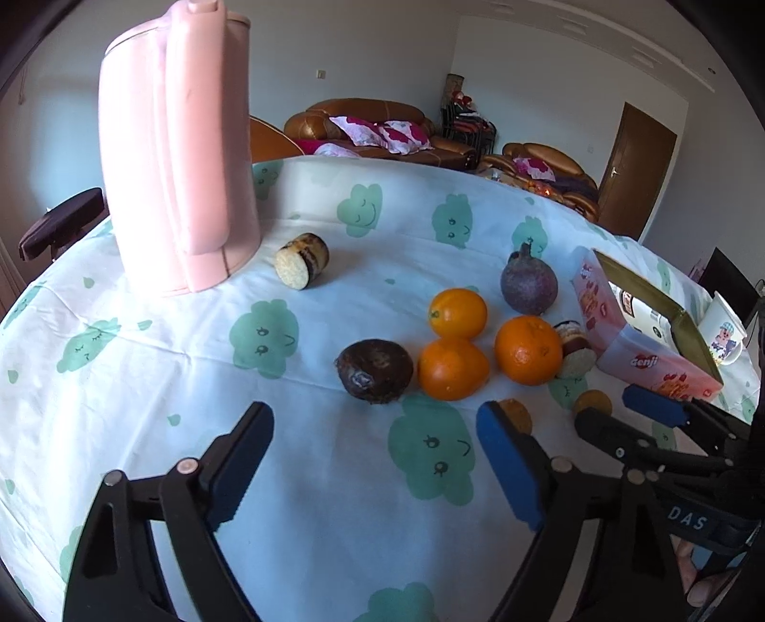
From the camera's view, relative to the dark round fruit near <374, 371>, the tall pink kettle is on the left.
Toward the tall pink kettle, the dark round fruit near <374, 371> must move in the image in this vertical direction: up.
